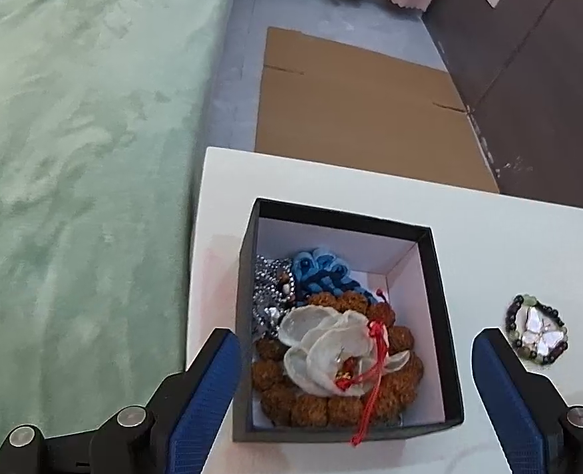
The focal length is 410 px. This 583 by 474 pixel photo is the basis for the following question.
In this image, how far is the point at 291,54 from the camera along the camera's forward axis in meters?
1.165

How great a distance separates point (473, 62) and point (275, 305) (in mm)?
1324

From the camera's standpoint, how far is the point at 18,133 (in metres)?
0.262

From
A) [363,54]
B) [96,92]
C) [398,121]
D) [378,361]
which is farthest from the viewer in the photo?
[363,54]

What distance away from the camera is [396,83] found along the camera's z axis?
1217 millimetres

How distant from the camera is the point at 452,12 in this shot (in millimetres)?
1334

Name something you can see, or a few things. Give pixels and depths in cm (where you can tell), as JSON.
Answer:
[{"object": "blue knot", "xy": [325, 273], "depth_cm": 23.9}, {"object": "green cover", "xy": [5, 164], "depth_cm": 24.5}, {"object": "white table", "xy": [518, 243], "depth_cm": 32.6}, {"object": "pearly butterfly", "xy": [541, 330], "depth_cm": 27.8}, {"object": "brown bead bracelet", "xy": [311, 407]}, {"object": "red cord", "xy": [367, 414]}]

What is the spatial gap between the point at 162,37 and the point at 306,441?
381 mm

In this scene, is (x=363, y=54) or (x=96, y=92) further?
(x=363, y=54)

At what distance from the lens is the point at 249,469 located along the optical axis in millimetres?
189

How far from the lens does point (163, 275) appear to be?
0.805 ft

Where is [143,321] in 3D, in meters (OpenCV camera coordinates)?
(-0.087, 0.048, 0.225)

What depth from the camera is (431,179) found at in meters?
1.003

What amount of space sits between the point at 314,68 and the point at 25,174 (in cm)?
104.1

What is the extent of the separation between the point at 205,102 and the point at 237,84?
28.49 inches

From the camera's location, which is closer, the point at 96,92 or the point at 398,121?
the point at 96,92

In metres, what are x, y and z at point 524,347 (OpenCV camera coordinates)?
(0.174, 0.086, 0.266)

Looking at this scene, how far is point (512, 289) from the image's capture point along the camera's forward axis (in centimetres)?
29.8
